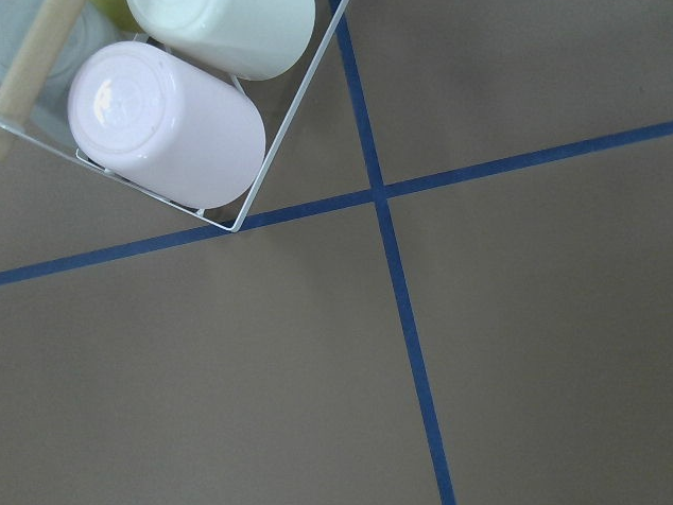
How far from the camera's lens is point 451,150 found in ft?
1.20

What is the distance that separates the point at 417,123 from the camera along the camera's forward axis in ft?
1.21

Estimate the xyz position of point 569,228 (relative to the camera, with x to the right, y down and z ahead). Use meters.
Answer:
(0.170, -0.017, 0.360)

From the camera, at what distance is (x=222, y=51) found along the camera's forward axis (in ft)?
0.81

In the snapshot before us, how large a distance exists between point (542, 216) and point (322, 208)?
162 mm

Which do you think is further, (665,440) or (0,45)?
(665,440)

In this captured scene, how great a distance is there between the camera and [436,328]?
0.36 meters

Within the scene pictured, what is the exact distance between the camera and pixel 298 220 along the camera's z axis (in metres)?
0.37

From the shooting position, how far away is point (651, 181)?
359mm

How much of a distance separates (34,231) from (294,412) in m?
0.24

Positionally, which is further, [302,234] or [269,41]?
[302,234]

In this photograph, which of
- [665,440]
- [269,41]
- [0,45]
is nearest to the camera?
[0,45]

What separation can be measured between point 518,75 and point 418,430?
0.27 metres

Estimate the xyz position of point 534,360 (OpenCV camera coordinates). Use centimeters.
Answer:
(14.3, 7.8, 35.7)

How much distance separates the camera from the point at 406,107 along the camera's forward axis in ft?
1.22

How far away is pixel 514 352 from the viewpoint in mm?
358

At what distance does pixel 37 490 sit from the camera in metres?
0.37

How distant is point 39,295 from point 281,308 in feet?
0.61

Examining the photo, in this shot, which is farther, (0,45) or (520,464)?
(520,464)

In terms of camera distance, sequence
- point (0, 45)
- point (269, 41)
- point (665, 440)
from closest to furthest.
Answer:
point (0, 45)
point (269, 41)
point (665, 440)

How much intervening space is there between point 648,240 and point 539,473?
0.19 meters

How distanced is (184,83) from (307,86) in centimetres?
17.0

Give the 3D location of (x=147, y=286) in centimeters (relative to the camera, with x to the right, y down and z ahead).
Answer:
(-14.3, 2.6, 37.3)
